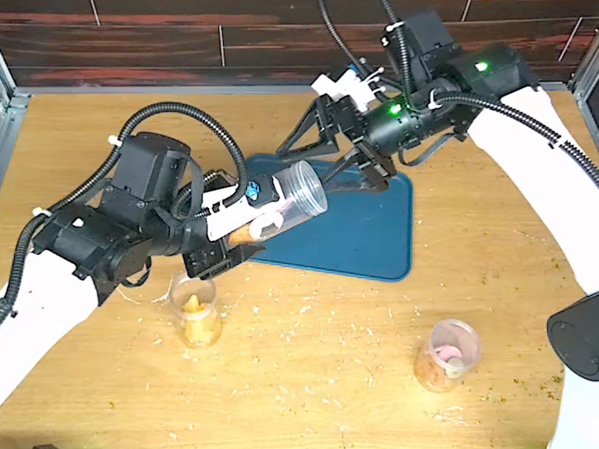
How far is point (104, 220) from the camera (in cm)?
55.2
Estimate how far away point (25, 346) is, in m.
0.505
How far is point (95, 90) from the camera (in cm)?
123.8
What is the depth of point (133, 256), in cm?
54.7
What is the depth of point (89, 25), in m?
1.120
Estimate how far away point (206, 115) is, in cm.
56.1
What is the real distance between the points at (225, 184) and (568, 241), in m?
0.357
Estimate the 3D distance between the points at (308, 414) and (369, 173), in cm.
38.1
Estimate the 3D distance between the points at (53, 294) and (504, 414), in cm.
65.9
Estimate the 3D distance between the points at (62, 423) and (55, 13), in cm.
68.6
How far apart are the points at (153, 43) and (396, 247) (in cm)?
59.2
